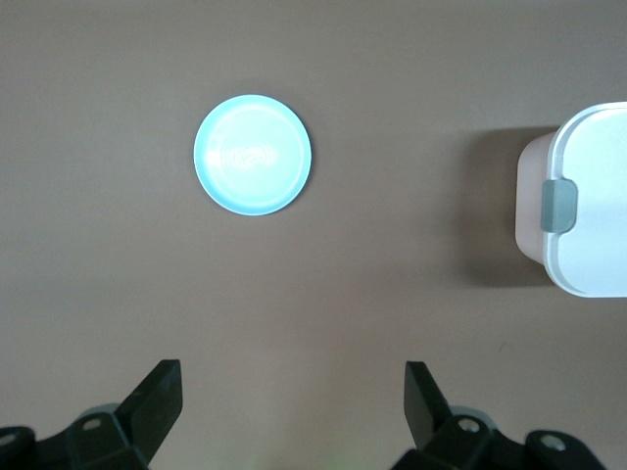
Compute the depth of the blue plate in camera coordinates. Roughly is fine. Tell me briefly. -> Close to 60 centimetres.
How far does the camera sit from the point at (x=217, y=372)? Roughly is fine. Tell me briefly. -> Estimated at 67 centimetres.
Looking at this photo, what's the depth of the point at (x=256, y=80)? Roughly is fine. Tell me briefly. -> 59 centimetres, roughly.
